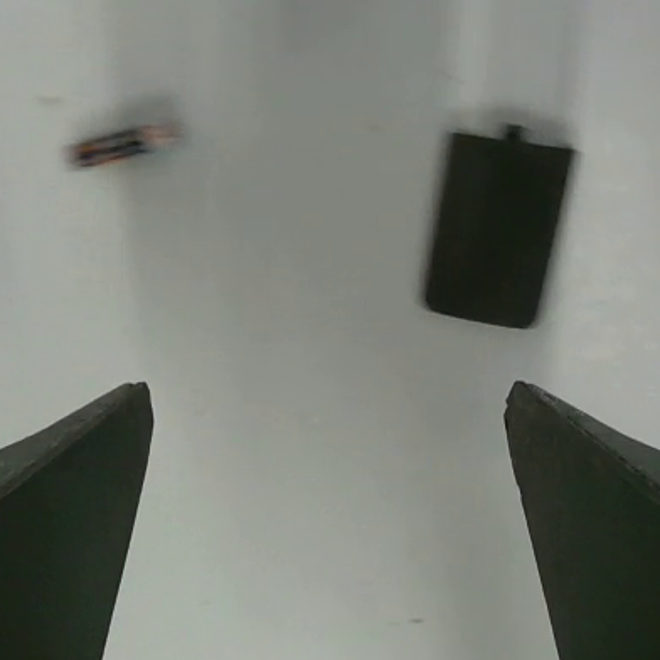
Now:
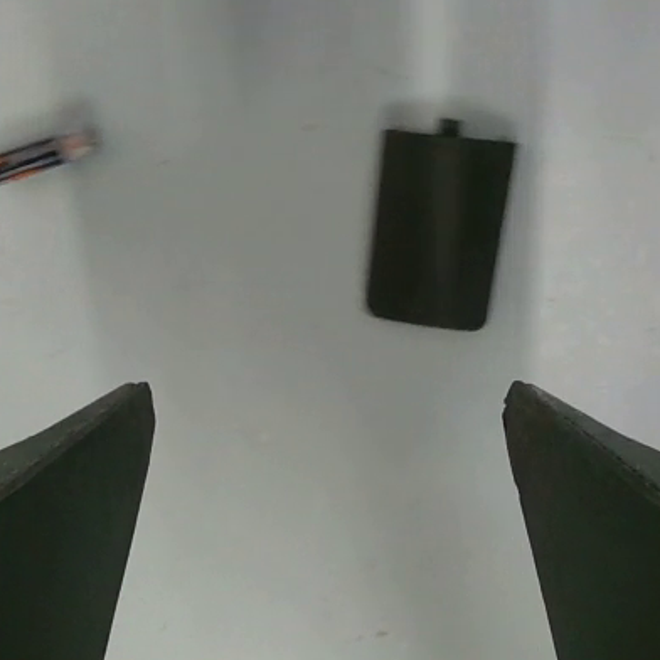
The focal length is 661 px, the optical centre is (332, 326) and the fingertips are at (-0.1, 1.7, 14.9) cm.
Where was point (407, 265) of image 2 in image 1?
[465, 263]
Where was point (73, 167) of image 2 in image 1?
[153, 156]
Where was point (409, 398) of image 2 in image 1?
[460, 392]
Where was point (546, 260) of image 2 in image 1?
[598, 264]
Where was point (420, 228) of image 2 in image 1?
[478, 228]
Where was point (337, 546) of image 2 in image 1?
[381, 533]
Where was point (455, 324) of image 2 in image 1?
[508, 322]
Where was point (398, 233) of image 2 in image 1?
[457, 232]
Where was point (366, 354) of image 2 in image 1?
[421, 348]
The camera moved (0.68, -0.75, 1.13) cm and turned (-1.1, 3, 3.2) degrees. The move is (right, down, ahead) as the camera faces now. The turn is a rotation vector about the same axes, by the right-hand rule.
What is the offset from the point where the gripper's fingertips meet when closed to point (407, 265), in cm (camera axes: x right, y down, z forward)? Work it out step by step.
Match in image 1: (465, 263)
Lens distortion: small
Corrected for the turn = (465, 263) rotated by (1.1, -3, -3.2) degrees = (426, 244)
Parallax in y = 244 - 265 = -21 px
Pixels from centre = 244 - 326 = -82 px
Depth = (focal length · move down - pixels from centre · move ahead) / parallax = (661 · (-0.75) - (-82) · 1.13) / (-21) = (-495.75 - (-92.66)) / (-21) = -403.09 / (-21) = 19.2 cm
Right of the camera = (x - centre x) · depth / focal length = (407 - 332) · 19.2 / 661 = 2.2 cm
Down from the camera = (y - centre y) · depth / focal length = (265 - 326) · 19.2 / 661 = -1.8 cm
Offset = (right, down, depth) - fingertips = (2.2, -1.8, 19.2) - (-0.1, 1.7, 14.9) = (2.3, -3.5, 4.3) cm
Between the fingers? no
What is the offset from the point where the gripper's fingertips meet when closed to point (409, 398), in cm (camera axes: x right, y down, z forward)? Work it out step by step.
Match in image 1: (460, 392)
Lens distortion: small
Corrected for the turn = (460, 392) rotated by (1.1, -3, -3.2) degrees = (427, 372)
Parallax in y = 372 - 398 = -26 px
Pixels from centre = 372 - 326 = 46 px
Depth = (focal length · move down - pixels from centre · move ahead) / parallax = (661 · (-0.75) - 46 · 1.13) / (-26) = (-495.75 - 51.98) / (-26) = -547.73 / (-26) = 21.1 cm
Right of the camera = (x - centre x) · depth / focal length = (409 - 332) · 21.1 / 661 = 2.5 cm
Down from the camera = (y - centre y) · depth / focal length = (398 - 326) · 21.1 / 661 = 2.3 cm
Offset = (right, down, depth) - fingertips = (2.5, 2.3, 21.1) - (-0.1, 1.7, 14.9) = (2.6, 0.6, 6.2) cm
Between the fingers? no
